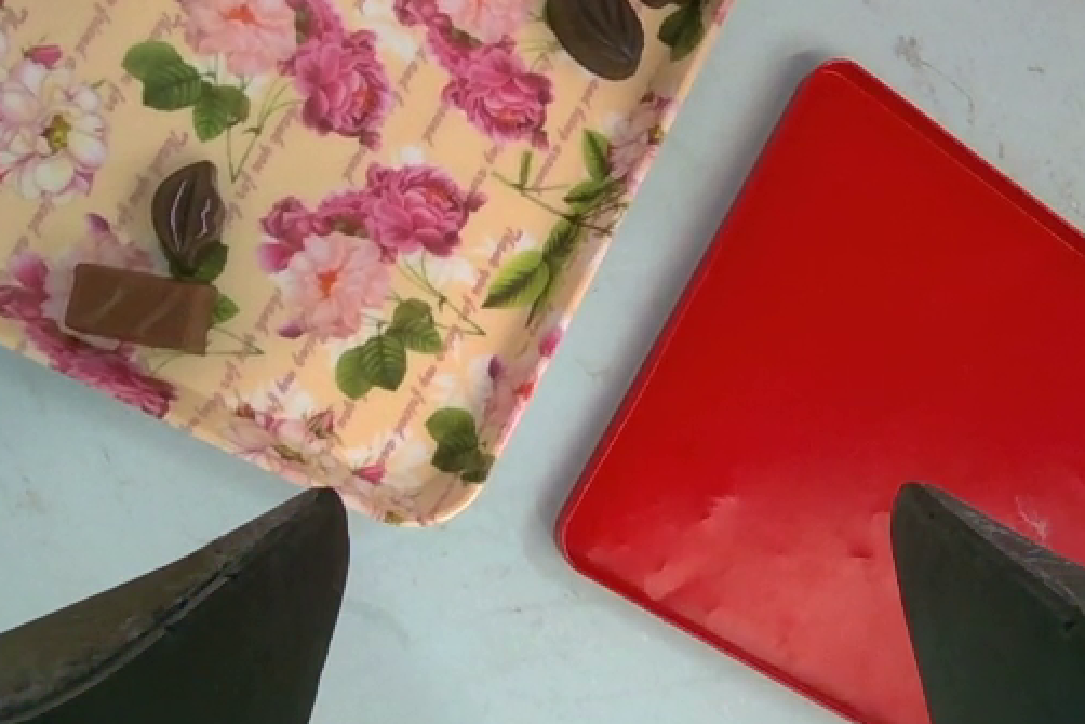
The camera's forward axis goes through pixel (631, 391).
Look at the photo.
Q: Compute the position of the brown bar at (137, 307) relative to the camera in m. Axis convention: x forward, y left, z up.
A: (0.263, 0.140, 0.024)
